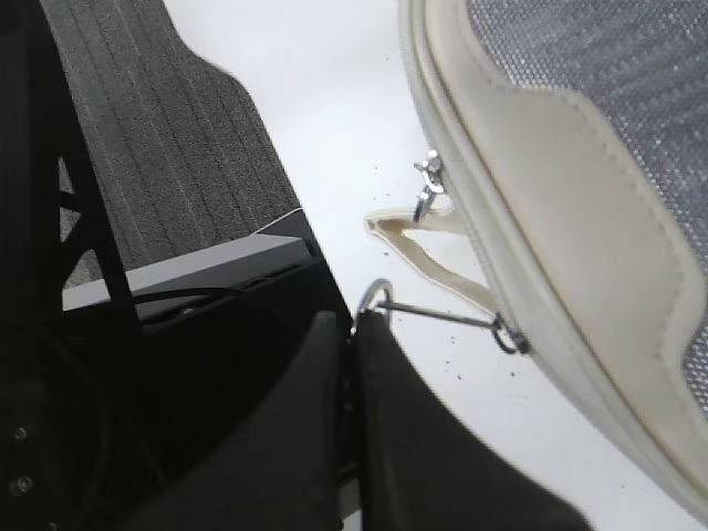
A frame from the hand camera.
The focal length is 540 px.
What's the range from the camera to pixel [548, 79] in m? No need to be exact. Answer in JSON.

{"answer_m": 0.12}

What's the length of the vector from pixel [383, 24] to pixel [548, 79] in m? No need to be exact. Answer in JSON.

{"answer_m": 0.18}

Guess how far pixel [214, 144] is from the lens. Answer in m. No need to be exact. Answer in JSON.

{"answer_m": 1.13}

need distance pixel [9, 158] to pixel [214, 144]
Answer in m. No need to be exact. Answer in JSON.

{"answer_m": 0.84}

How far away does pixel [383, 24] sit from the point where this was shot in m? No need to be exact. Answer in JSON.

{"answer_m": 0.28}

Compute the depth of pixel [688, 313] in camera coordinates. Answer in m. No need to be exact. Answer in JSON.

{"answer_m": 0.10}

